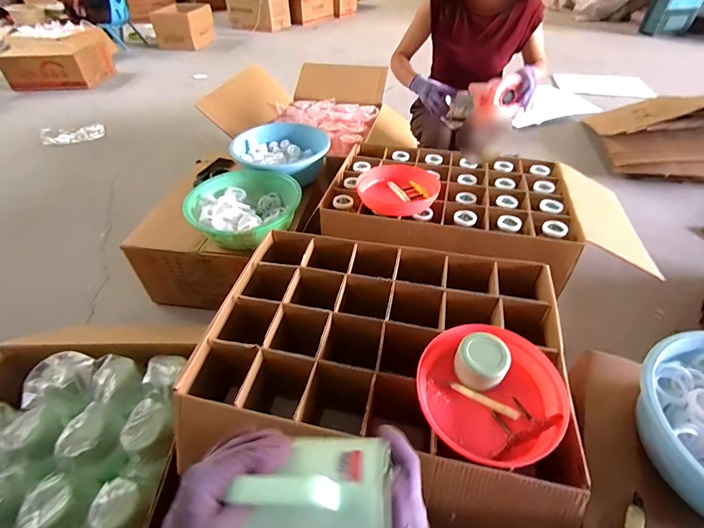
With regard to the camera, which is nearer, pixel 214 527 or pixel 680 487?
pixel 214 527

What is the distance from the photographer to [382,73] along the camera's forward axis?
6.645 feet

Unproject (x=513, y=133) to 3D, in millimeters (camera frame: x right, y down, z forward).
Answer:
(1103, -886, 2480)

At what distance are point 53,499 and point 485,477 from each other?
0.75m

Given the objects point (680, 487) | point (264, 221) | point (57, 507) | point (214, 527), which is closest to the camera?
point (214, 527)

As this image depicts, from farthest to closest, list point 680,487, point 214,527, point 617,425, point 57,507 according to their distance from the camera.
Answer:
point 617,425 → point 57,507 → point 680,487 → point 214,527

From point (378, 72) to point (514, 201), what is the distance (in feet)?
4.52

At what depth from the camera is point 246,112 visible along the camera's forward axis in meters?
1.68

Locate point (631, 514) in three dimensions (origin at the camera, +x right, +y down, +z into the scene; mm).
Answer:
(483, 433, 629)

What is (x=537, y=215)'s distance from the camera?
101.7cm

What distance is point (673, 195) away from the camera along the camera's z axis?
6.047 ft

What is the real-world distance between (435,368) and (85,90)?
2.66 meters

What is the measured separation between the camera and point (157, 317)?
1.18 meters

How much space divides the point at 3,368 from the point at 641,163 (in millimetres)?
2679

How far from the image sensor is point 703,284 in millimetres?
1286

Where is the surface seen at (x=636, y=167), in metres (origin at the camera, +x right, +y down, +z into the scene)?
(1.498, -0.507, 1.917)

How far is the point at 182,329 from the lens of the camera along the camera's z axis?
1168 mm

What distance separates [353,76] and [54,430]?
201.3 cm

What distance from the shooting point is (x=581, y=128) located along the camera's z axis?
226.9 cm

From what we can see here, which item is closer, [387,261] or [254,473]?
[254,473]

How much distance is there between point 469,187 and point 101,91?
7.542 ft

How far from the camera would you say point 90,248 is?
6.275 feet

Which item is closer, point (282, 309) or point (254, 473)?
point (254, 473)
